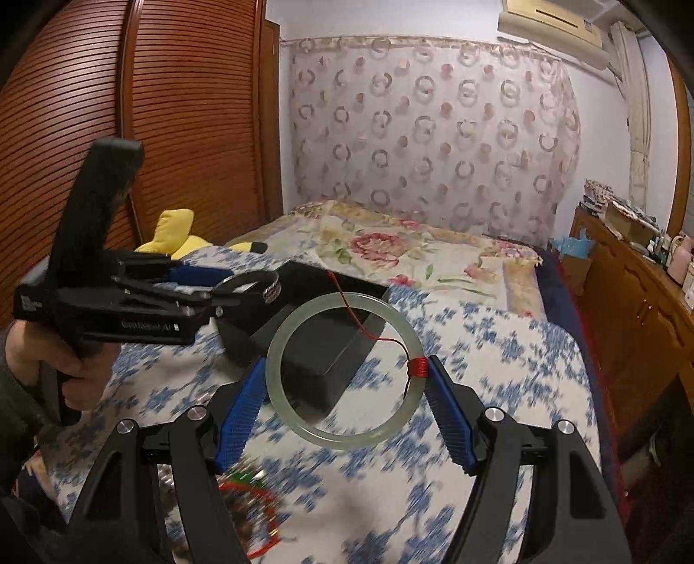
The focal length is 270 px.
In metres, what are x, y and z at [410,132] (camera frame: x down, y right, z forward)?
(-1.183, 0.481, 1.675)

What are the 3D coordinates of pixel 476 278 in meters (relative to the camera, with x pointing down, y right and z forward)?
(-0.054, 0.495, 0.931)

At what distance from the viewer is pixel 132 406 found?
0.19 metres

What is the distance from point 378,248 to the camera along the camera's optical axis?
3.653 ft

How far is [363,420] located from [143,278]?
0.21 meters

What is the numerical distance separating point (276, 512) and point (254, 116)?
1.43 metres

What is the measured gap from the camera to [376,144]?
181.6cm

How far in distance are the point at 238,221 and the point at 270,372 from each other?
4.123 feet

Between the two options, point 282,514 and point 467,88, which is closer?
point 282,514

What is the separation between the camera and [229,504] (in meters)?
0.13

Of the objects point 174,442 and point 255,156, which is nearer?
point 174,442

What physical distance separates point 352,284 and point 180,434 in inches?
9.41

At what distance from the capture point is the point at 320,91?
169.8cm

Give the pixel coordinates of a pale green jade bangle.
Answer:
(342, 437)

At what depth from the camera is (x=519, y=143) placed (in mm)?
1379

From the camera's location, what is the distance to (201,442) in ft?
0.20

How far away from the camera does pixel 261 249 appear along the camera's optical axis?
78.3cm

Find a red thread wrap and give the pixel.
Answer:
(417,368)

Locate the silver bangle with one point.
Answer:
[249, 286]

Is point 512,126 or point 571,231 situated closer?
point 512,126
